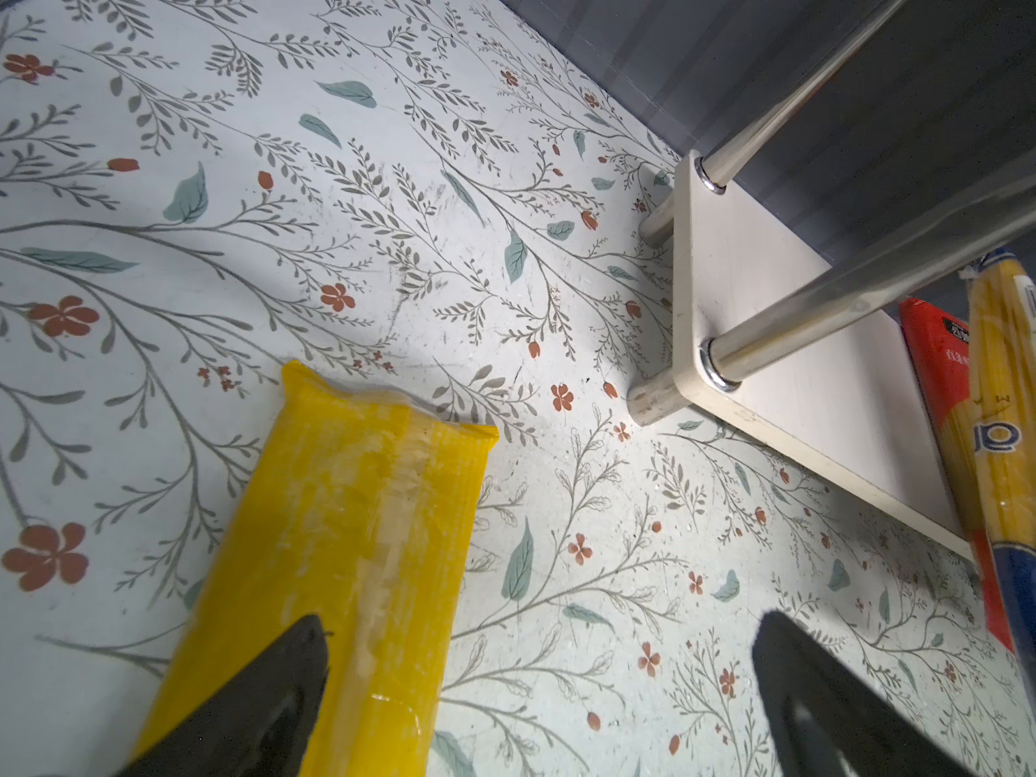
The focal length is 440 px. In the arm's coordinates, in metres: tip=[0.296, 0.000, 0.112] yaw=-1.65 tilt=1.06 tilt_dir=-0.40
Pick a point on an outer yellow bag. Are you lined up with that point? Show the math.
Outer yellow bag: at (348, 538)
Going straight down, the gripper lands at: (431, 645)
Error right in the picture ~ -0.033 m
Error up in the picture ~ 0.029 m
Picture right, in the arm's axes = (cos(yaw), sin(yaw)) = (cos(-1.65), sin(-1.65)) = (-0.079, -0.997)
Picture up, in the arm's axes = (-sin(yaw), cos(yaw)) = (0.997, -0.079)
Move = error right * picture right + error up * picture up = -0.033 * (-0.079, -0.997) + 0.029 * (0.997, -0.079) = (0.032, 0.031) m
Goal = tip + move = (0.296, 0.000) + (0.032, 0.031) = (0.328, 0.031) m
Length of the move = sqrt(0.032**2 + 0.031**2) = 0.045 m
Lined up (within 0.02 m)? 0.045 >= 0.02, so no
